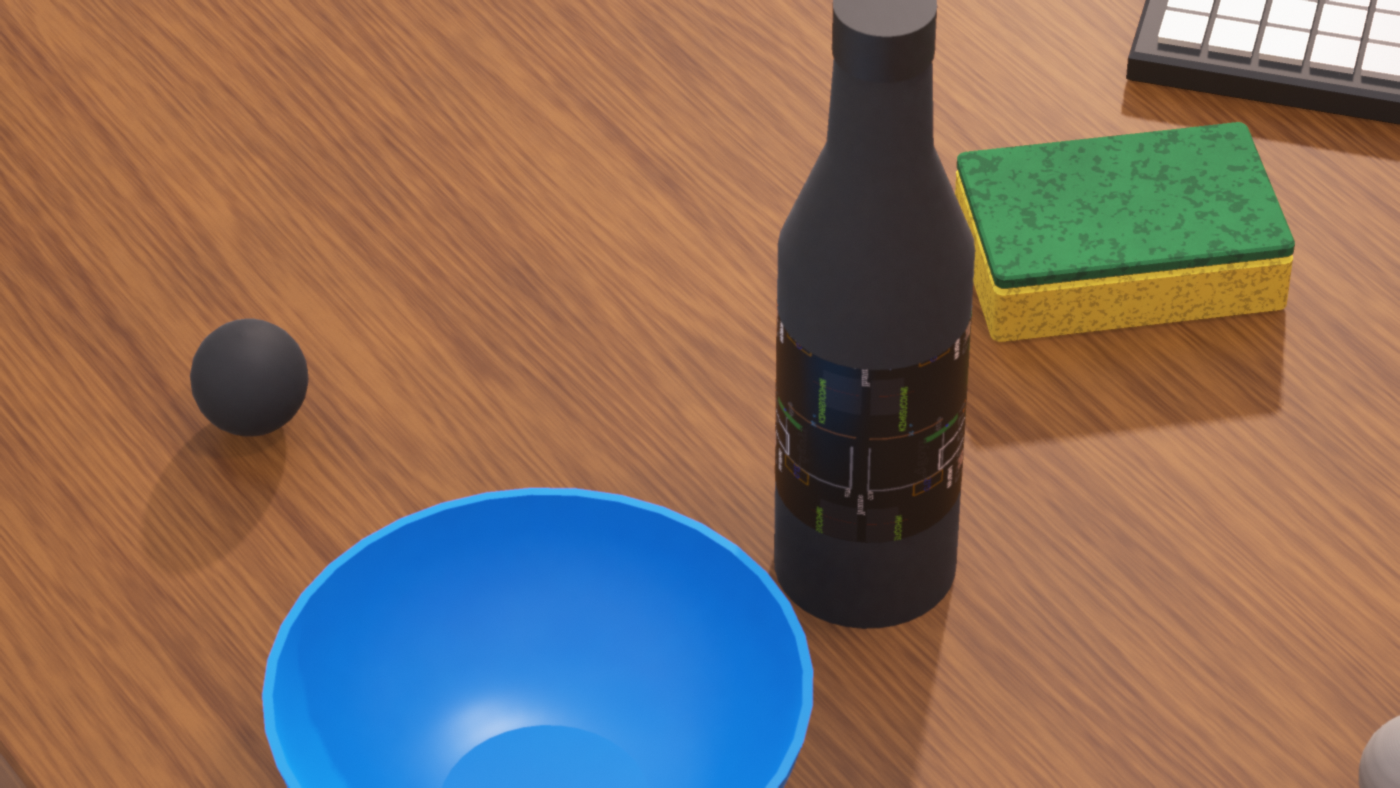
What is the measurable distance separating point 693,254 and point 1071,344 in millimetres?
140

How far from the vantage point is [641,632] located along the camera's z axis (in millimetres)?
1206

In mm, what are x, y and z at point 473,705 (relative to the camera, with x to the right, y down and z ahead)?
(-71, 98, 1205)

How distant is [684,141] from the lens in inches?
55.71

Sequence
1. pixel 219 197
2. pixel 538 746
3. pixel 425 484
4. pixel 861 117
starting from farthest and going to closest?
pixel 219 197
pixel 425 484
pixel 538 746
pixel 861 117

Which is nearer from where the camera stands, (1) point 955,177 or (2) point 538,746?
(2) point 538,746

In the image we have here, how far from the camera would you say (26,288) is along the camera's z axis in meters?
1.358

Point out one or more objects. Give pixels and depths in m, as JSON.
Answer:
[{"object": "sponge", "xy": [1124, 231], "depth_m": 1.329}, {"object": "bottle", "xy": [873, 339], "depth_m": 1.150}]

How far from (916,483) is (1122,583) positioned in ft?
0.314

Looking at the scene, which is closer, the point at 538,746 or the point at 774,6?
the point at 538,746

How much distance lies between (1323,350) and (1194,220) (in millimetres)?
64

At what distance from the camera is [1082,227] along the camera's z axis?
52.40 inches

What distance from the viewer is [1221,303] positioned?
4.386ft

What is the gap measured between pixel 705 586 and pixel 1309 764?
19.6 centimetres

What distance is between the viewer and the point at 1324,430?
1.303 m

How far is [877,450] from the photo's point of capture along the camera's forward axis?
1.182 m

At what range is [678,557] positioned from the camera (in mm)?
1195

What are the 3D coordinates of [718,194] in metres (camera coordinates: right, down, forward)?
(0.007, -0.073, 1.393)
